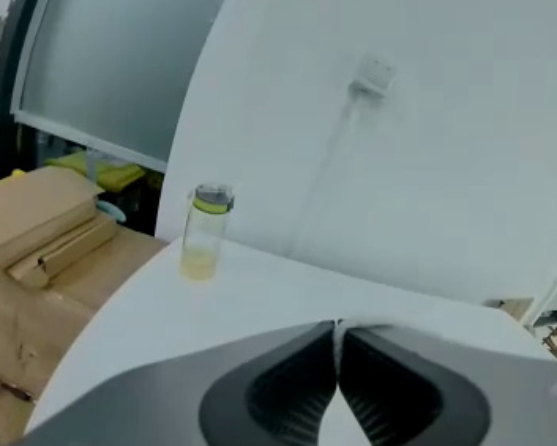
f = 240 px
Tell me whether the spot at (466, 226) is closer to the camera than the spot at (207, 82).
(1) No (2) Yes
(1)
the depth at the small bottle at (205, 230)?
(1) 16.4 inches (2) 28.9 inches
(1)
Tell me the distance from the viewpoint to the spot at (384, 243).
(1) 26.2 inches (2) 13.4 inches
(1)
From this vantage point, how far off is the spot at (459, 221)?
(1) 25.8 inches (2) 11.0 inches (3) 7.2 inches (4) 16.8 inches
(1)
